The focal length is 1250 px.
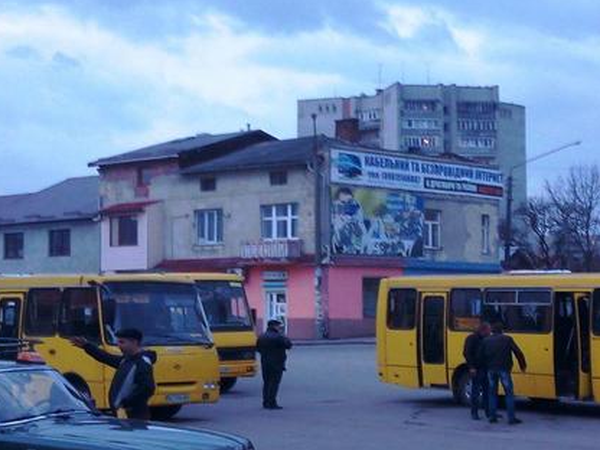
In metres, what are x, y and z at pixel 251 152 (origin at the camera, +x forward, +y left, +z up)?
(63.21, 2.45, 3.69)

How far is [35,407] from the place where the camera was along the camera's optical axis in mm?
10019

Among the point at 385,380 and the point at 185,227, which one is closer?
the point at 385,380

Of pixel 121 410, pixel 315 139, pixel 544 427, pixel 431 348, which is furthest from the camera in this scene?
pixel 315 139

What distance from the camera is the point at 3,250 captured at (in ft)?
232

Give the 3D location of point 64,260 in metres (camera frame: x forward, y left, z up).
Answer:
(67.68, 12.80, -1.92)

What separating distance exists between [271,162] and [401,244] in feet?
24.5

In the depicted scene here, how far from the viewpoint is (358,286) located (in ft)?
191

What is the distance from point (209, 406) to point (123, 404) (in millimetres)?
12054

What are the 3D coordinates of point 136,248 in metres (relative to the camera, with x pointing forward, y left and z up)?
(63.31, 8.30, -1.21)

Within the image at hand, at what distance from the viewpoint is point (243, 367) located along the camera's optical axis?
26.1 meters

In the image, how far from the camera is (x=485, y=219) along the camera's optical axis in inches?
2599

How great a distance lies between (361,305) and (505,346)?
126 feet

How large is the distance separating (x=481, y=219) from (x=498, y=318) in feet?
143

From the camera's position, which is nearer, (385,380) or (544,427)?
(544,427)

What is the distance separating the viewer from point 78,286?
20434mm

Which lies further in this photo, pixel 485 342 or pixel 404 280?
pixel 404 280

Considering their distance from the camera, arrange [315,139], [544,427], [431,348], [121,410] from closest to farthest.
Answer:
[121,410] < [544,427] < [431,348] < [315,139]

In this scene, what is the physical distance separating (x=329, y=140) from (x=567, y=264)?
14183 mm

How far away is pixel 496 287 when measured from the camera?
2246 centimetres

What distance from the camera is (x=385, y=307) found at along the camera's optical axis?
958 inches

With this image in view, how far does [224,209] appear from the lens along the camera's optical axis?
60.9 meters

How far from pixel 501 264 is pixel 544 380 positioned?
152 ft
